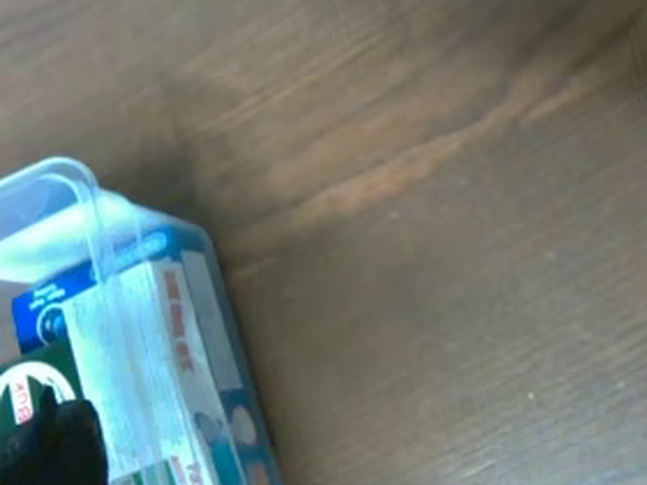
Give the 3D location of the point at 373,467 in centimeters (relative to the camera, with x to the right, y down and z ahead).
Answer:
(2.5, 10.4, 35.7)

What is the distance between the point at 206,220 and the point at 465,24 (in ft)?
0.557

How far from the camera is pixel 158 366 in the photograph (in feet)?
1.120

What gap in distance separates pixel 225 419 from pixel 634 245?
0.197 meters

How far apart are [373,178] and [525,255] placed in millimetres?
87

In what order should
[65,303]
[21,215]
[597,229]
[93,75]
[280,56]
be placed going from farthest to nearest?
[93,75] → [280,56] → [65,303] → [21,215] → [597,229]

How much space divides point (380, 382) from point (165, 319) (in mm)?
100

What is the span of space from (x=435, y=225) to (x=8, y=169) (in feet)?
0.872

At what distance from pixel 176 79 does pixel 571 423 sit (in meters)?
0.280

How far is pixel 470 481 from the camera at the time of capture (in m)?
0.336

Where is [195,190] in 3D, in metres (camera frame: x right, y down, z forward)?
(-0.066, -0.028, 0.420)

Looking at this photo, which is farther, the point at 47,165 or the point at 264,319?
the point at 264,319

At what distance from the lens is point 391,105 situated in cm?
37.7

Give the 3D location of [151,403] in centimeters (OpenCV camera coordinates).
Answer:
(-7.0, 6.7, 34.0)

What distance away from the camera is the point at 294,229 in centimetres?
39.1

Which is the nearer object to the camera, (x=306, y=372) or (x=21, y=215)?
(x=21, y=215)

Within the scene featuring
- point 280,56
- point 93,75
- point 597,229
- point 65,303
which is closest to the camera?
point 597,229

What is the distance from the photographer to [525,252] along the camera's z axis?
1.106 ft

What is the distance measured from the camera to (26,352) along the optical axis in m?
0.409

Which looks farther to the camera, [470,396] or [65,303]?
[65,303]

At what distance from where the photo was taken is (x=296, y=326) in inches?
15.11

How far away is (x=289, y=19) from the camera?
1.344 ft

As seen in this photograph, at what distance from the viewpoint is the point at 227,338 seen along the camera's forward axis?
38.0cm
